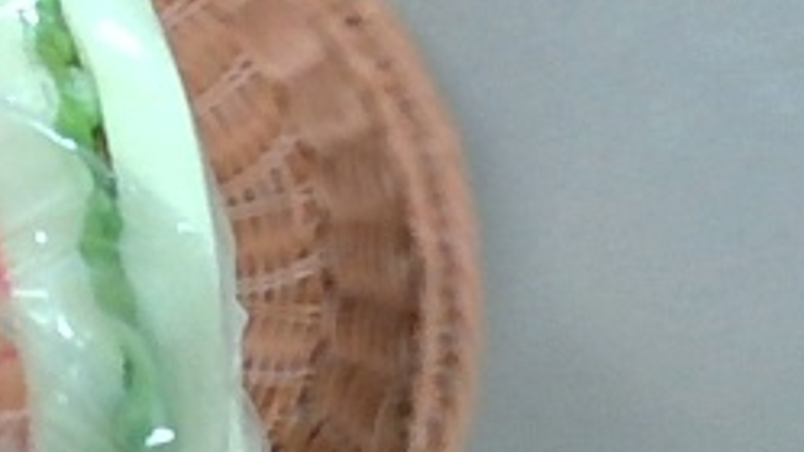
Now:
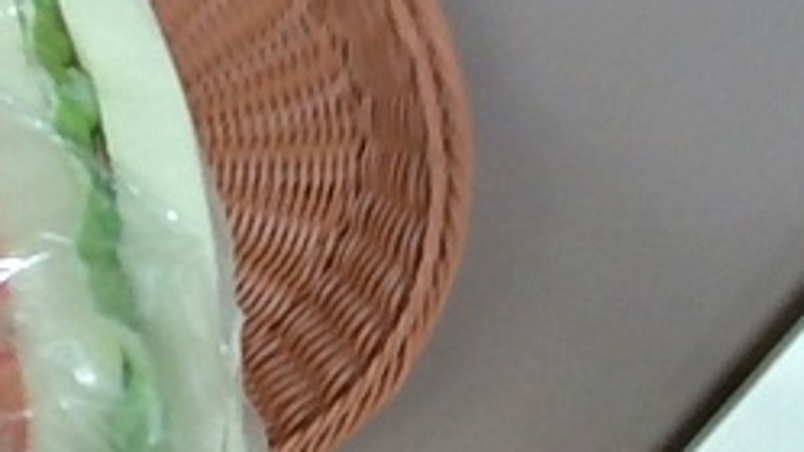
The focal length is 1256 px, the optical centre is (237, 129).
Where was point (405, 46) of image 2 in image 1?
[413, 237]
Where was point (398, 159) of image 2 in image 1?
[368, 378]
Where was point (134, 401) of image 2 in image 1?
moved
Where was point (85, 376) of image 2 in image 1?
moved
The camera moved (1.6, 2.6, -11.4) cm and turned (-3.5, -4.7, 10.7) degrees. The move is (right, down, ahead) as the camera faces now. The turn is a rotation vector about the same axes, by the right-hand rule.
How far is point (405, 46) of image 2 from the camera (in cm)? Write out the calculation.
Match in image 1: (413, 237)
Lens distortion: small
Corrected for the turn = (413, 237) rotated by (3.5, 4.7, -10.7) degrees = (529, 117)
Disparity in x = 529 - 405 = 124 px
Pixels from centre = 529 - 237 = 292 px
Depth = (focal length * move right - pixels from centre * move ahead) / disparity = (1256 * 1.6 - 292 * (-11.4)) / 124 = (2009.6 - (-3328.8)) / 124 = 5338.4 / 124 = 43.1 cm
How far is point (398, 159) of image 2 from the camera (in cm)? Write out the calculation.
Match in image 1: (368, 378)
Lens distortion: small
Corrected for the turn = (368, 378) rotated by (3.5, 4.7, -10.7) degrees = (508, 264)
Disparity in x = 508 - 398 = 110 px
Pixels from centre = 508 - 237 = 271 px
Depth = (focal length * move right - pixels from centre * move ahead) / disparity = (1256 * 1.6 - 271 * (-11.4)) / 110 = (2009.6 - (-3089.4)) / 110 = 5099 / 110 = 46.4 cm
